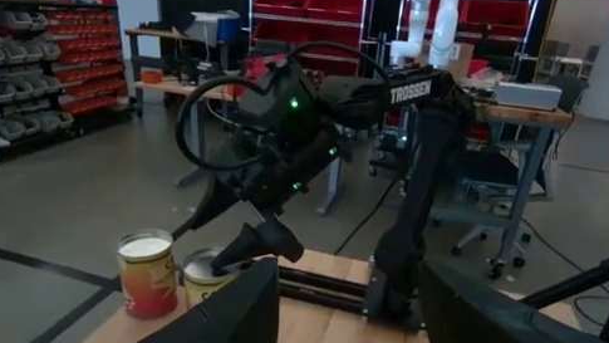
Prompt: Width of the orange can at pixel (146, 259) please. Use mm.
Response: Approx. 63 millimetres.

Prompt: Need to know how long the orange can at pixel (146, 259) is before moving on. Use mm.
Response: Approx. 113 millimetres.

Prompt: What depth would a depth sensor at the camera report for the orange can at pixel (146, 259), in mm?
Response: Approx. 488 millimetres.

